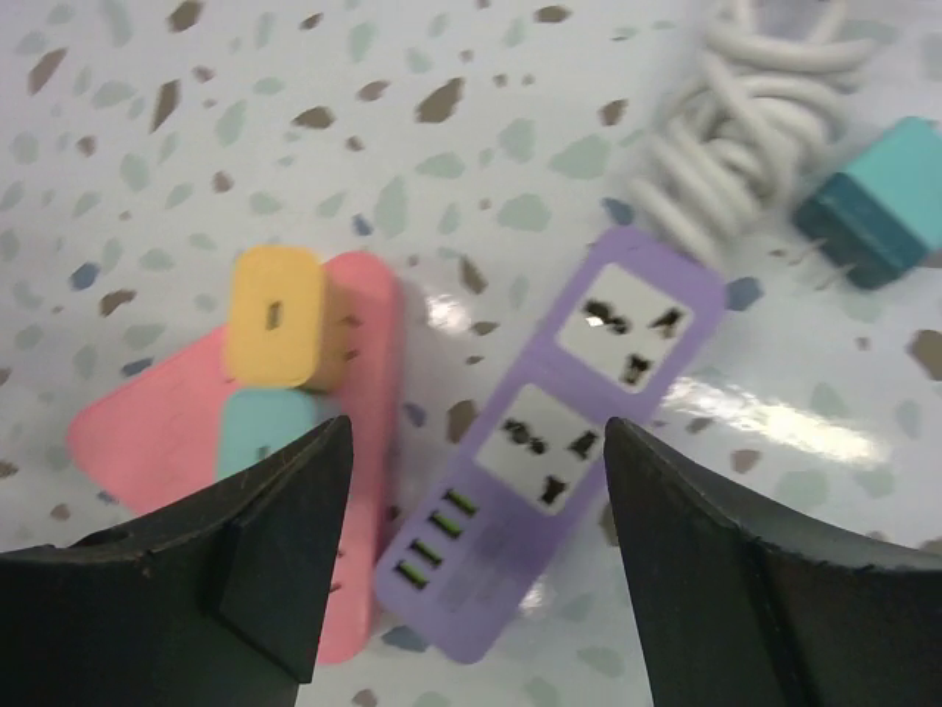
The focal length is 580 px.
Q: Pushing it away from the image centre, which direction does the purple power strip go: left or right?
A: right
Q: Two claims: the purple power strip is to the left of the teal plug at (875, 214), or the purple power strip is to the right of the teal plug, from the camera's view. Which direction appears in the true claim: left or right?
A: left
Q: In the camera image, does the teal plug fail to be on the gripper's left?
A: yes
